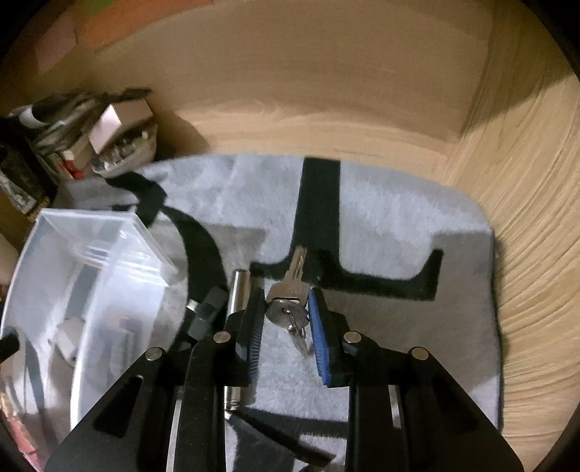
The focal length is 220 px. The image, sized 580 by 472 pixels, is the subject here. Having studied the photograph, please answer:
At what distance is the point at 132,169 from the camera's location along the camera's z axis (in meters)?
0.23

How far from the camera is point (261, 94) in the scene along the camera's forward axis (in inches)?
9.05

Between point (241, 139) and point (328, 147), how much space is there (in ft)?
0.40

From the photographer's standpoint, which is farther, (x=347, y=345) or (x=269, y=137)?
(x=269, y=137)

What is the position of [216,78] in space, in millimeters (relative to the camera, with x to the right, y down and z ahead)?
(-83, -199, 212)

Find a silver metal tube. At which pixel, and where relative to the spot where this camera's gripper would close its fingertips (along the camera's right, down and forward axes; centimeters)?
(239, 290), offset (-3.5, 0.0, 3.1)

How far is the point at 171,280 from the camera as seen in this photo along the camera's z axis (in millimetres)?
174

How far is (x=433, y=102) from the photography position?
0.620 ft

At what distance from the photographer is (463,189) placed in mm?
216

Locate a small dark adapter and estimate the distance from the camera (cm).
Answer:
[206, 314], 15.6 cm

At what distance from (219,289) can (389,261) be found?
144mm

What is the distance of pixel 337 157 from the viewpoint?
0.956ft

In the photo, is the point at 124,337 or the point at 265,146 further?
the point at 265,146

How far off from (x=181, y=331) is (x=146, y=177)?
19.5cm

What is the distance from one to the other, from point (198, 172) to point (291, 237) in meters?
0.14

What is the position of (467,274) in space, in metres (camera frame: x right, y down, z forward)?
(0.178, 0.033, 0.163)

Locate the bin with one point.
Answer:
(87, 254)

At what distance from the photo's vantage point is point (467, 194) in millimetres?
204

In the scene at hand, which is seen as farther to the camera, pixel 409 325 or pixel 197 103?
pixel 197 103

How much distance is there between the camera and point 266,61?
192mm
